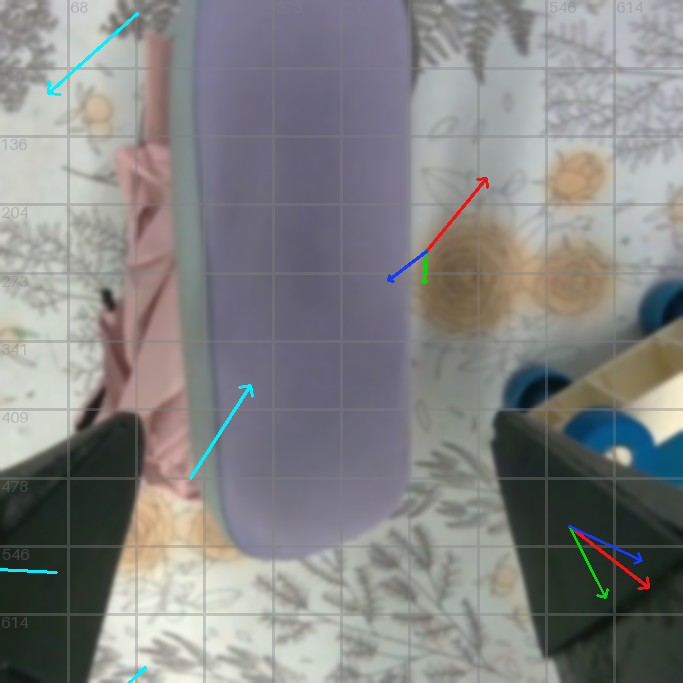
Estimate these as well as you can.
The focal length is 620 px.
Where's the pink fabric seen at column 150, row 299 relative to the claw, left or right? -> Left
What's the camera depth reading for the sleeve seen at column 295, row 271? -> 17 cm
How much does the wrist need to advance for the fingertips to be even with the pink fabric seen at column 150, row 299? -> 5 cm
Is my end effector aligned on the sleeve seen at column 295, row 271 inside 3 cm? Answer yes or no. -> Yes
